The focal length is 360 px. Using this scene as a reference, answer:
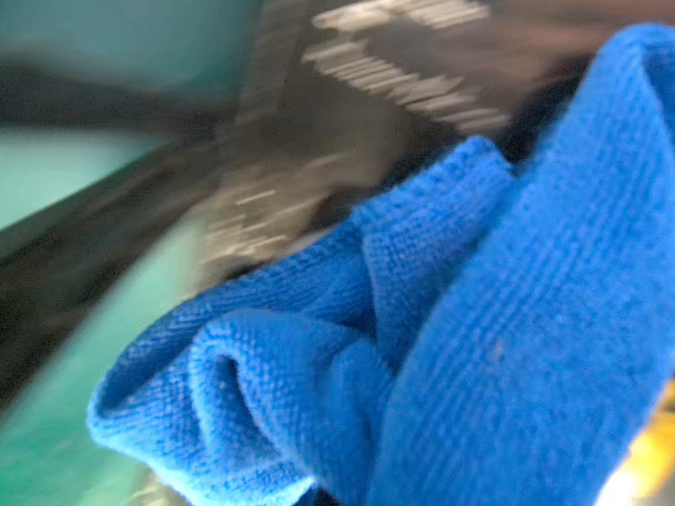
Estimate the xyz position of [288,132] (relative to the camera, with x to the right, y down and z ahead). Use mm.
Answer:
(-12, -30, 94)

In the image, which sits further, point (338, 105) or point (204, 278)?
point (204, 278)

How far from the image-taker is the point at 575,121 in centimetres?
6.8

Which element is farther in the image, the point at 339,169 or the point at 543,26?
the point at 339,169

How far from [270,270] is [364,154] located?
3.9 centimetres

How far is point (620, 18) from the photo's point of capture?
2.63 inches

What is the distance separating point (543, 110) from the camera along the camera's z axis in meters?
0.076

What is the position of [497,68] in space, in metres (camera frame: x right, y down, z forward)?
(0.037, -0.040, 0.076)

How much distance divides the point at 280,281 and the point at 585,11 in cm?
9.3

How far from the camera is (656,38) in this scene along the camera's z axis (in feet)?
0.217

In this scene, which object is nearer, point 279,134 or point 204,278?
point 279,134

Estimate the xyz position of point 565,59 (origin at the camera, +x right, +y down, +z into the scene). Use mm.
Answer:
(51, -41, 72)

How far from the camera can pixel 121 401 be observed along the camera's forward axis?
0.318ft

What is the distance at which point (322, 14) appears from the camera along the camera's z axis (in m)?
0.081

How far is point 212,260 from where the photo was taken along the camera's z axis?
11.3 centimetres

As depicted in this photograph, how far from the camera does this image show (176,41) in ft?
0.317

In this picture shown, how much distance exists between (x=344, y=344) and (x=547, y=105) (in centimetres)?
7.1

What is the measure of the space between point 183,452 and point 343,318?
0.047 m

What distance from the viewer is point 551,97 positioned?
75 mm
